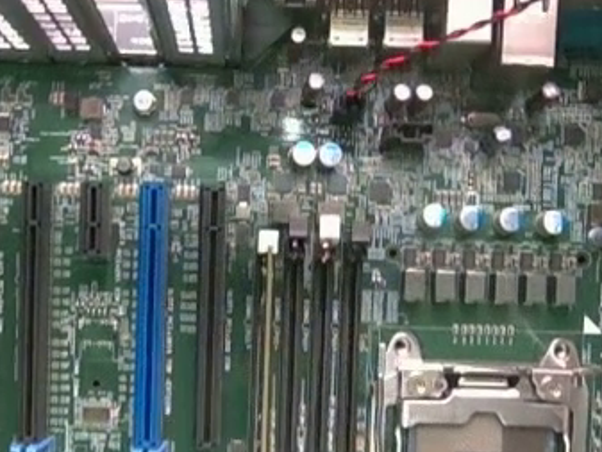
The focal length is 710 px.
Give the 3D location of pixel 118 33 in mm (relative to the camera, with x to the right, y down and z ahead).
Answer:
(-58, -61, 226)

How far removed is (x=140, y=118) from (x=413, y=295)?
11.4cm

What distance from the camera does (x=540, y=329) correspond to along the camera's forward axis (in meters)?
0.255

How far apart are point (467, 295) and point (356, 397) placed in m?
0.052

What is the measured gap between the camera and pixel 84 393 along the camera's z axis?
0.239 m

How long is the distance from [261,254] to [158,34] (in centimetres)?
7.6

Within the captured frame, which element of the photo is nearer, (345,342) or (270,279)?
(270,279)

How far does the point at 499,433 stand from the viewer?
247 mm

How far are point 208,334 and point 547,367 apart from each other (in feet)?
0.394

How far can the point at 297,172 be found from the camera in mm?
252

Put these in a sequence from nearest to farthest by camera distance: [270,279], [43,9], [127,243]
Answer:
[43,9]
[270,279]
[127,243]

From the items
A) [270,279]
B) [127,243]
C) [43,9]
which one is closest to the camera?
[43,9]

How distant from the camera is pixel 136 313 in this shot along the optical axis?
0.784ft

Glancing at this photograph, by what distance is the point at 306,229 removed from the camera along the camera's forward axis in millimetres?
232

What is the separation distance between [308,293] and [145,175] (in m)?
0.071

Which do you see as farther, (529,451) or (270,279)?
(529,451)

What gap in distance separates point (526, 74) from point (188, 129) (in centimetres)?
11.3

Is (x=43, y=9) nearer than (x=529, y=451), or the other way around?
(x=43, y=9)

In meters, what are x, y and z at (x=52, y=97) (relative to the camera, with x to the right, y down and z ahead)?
(-0.088, -0.045, 0.247)

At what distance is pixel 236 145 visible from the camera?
0.252 metres

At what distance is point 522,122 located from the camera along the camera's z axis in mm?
261

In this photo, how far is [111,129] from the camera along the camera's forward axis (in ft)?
0.814

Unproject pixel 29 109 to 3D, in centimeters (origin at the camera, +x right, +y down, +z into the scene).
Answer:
(-9.6, -4.1, 24.6)
